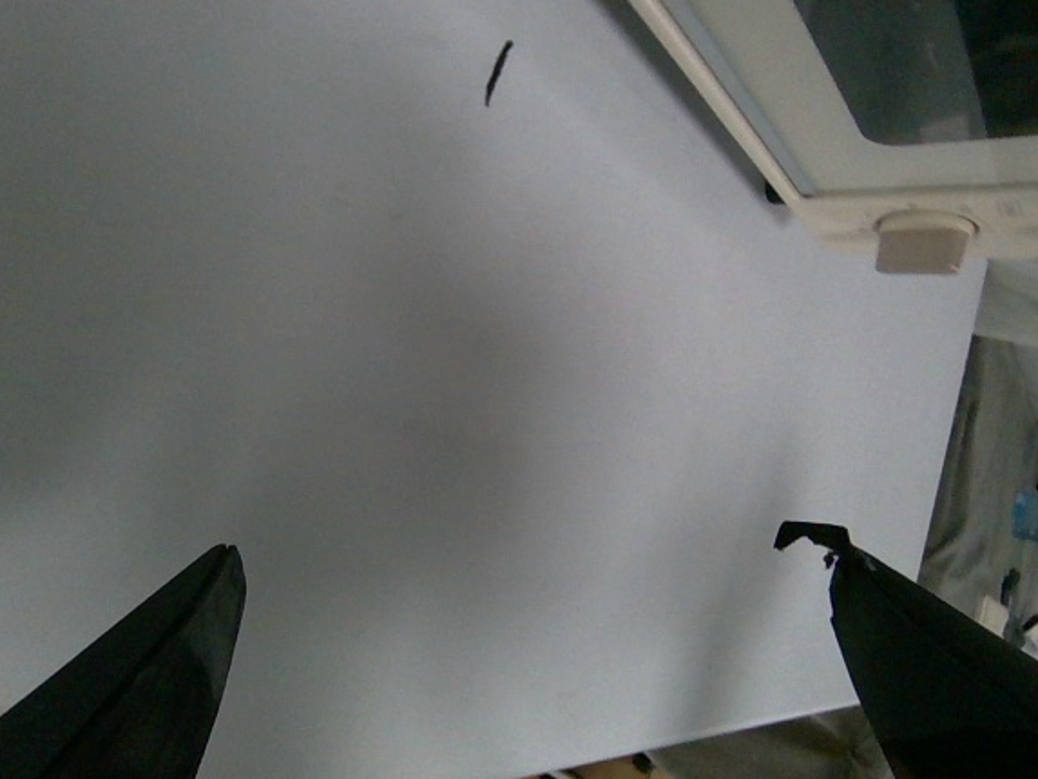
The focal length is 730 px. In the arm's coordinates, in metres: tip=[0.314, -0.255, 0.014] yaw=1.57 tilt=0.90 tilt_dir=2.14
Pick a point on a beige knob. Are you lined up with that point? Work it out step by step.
Beige knob: pixel (924, 240)
Spot straight below the gripper: (203, 462)
Error right in the picture ≈ 0.248 m
Error up in the picture ≈ 0.072 m
Picture right, in the arm's axes = (cos(yaw), sin(yaw)) = (cos(1.57), sin(1.57)) = (0.001, 1.000)
Picture up, in the arm's axes = (-sin(yaw), cos(yaw)) = (-1.000, 0.001)
Move = error right × picture right + error up × picture up = 0.248 × (0.001, 1.000) + 0.072 × (-1.000, 0.001) = (-0.072, 0.248) m
Goal = tip + move = (0.314, -0.255) + (-0.072, 0.248) = (0.242, -0.007) m
Length of the move = √((-0.072)² + 0.248²) = 0.258 m
Lined up (within 0.02 m)? 0.258 ≥ 0.02, so no
